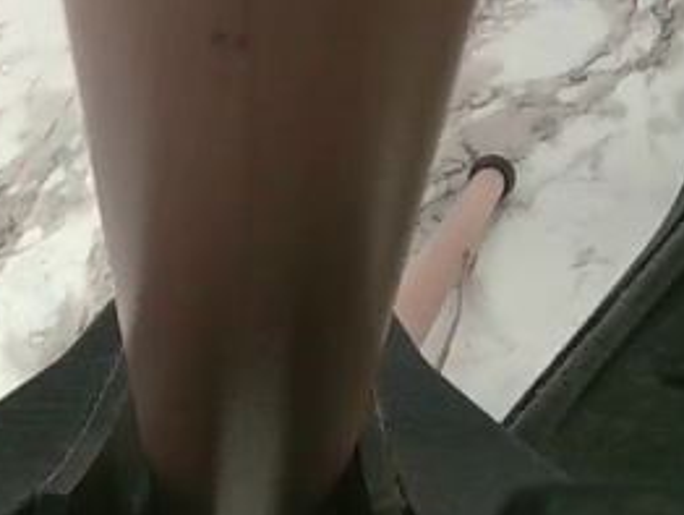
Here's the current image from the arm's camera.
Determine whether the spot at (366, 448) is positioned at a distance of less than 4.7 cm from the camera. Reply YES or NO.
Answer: NO
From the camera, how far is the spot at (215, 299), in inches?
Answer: Somewhere near 2.7 in.
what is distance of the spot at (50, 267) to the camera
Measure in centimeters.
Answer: Depth: 41.4 cm.
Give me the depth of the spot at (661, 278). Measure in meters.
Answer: Roughly 0.143 m from the viewpoint.
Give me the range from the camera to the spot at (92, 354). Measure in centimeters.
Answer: About 10.8 cm from the camera.
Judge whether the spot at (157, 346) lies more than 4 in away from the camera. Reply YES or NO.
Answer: NO
